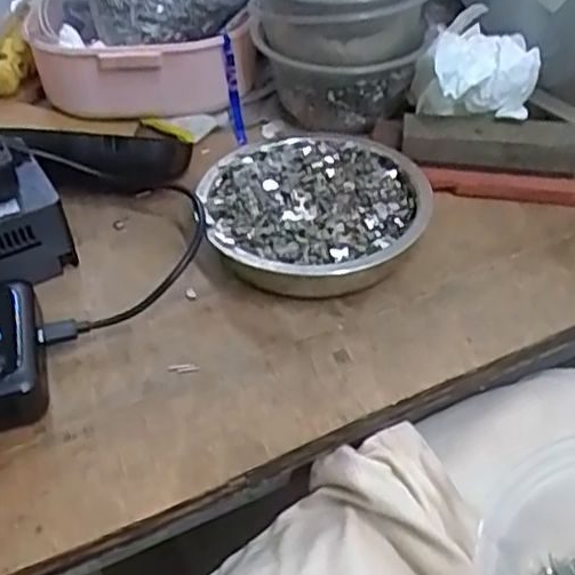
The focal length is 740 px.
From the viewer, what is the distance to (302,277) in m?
0.364

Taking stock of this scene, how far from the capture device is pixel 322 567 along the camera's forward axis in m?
0.309

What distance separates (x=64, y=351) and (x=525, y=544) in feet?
0.737

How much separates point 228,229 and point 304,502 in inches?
5.52

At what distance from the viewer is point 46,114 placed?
1.680ft

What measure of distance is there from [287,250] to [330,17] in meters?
0.134

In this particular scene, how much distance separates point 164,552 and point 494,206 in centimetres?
25.8

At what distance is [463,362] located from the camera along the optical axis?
345 millimetres

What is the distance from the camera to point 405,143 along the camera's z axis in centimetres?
42.4

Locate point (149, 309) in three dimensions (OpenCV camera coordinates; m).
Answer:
(-0.068, 0.011, 0.372)

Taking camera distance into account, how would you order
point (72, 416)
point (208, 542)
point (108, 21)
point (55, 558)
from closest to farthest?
1. point (55, 558)
2. point (72, 416)
3. point (208, 542)
4. point (108, 21)

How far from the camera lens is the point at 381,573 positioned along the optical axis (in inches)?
12.09

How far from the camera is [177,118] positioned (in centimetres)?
49.1

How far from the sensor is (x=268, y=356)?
35.1 cm

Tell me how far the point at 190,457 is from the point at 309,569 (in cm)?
6.8

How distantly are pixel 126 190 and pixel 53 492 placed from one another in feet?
0.642

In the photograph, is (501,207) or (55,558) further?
(501,207)

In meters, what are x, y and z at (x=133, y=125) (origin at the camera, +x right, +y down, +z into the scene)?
(-0.101, -0.107, 0.491)

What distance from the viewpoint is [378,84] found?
0.444 meters

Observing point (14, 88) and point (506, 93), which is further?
point (14, 88)

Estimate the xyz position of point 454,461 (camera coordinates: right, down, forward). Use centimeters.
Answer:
(7.6, 7.9, 33.6)

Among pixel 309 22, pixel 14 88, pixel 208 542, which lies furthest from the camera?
pixel 14 88
